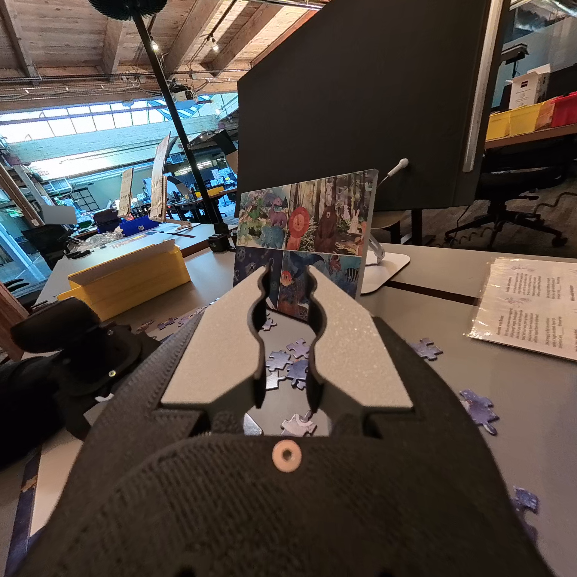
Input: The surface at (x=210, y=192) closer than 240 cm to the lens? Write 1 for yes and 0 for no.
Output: 0
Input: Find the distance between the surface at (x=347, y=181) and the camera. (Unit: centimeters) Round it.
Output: 33 cm
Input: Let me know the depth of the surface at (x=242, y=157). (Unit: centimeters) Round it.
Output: 54 cm
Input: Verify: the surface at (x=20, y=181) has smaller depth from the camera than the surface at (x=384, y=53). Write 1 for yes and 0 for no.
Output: 0
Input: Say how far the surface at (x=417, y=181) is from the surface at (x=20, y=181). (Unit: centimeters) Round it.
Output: 762 cm
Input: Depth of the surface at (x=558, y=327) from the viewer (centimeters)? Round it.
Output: 27 cm
